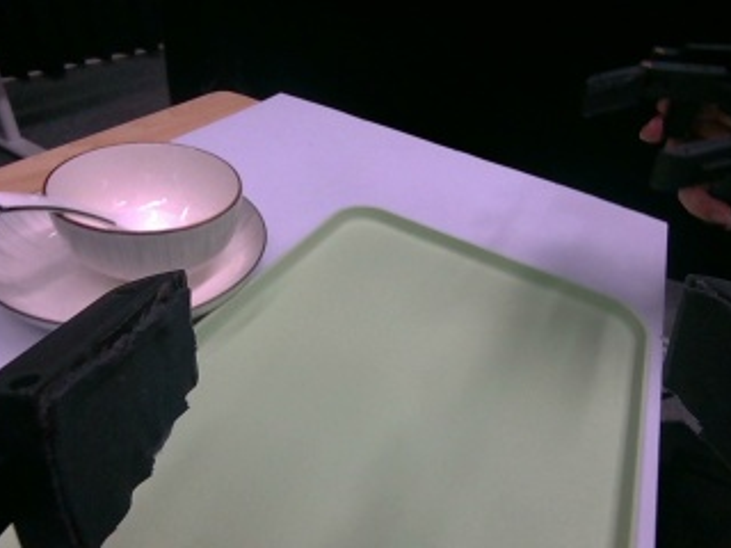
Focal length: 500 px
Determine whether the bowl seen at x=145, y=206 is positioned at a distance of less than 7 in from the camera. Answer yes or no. No.
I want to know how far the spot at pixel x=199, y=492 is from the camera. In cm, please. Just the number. 23.8
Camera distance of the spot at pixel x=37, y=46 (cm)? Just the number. 198.9
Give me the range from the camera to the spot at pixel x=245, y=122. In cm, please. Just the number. 58.5
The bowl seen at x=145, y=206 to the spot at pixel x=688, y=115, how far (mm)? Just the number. 372
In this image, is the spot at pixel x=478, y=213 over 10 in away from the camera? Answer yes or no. Yes.
